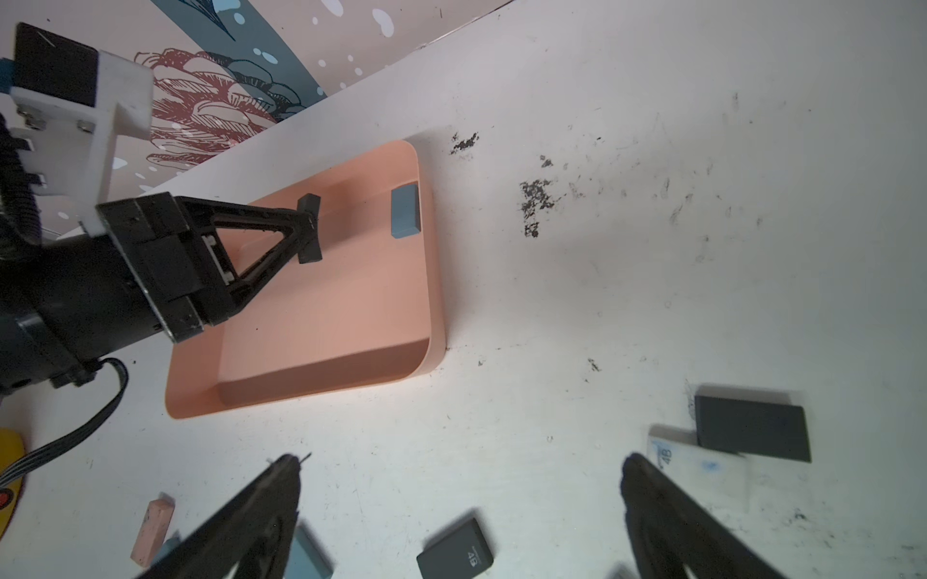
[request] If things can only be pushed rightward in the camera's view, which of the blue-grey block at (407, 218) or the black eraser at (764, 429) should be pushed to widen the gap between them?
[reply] The black eraser.
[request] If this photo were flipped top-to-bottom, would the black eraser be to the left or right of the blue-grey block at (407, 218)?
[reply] Right.
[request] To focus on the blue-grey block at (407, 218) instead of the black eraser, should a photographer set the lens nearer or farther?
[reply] Farther.
